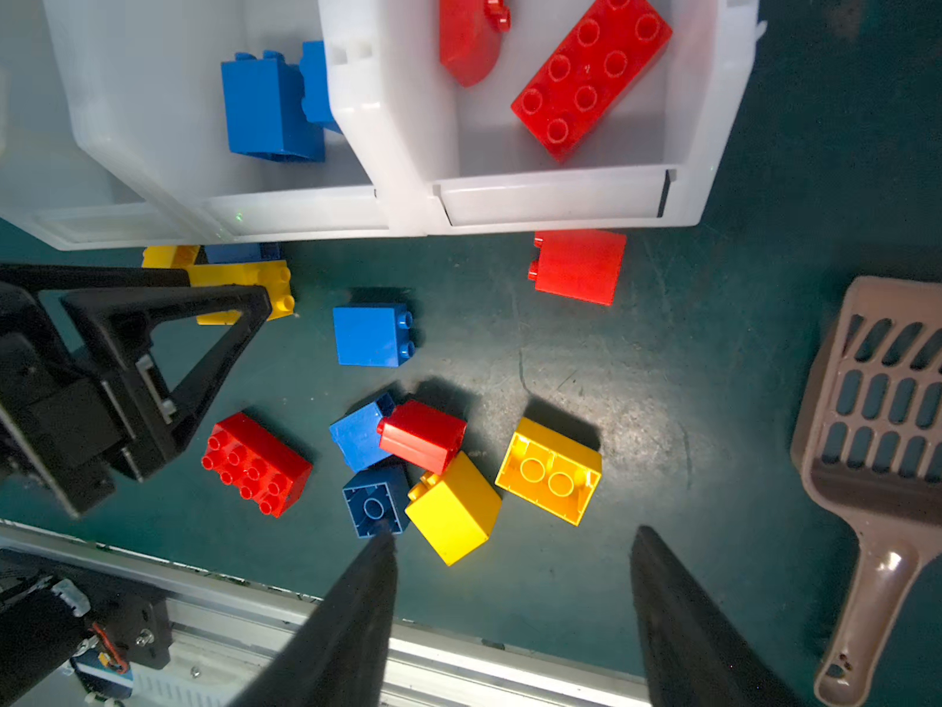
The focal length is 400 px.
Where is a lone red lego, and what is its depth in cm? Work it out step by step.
Location: (579, 266)
Edge pixels: (536, 255), (619, 271)
Size in the image = √((619 − 536)² + (271 − 255)²) = 85 px
Physical size ≈ 4.0 cm
Distance from the camera = focal length × physical size ÷ size in the image = 400 × 4.0 ÷ 85 = 18.8 cm
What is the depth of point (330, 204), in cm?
18.5
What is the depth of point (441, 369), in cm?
23.5
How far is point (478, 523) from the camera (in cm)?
21.5
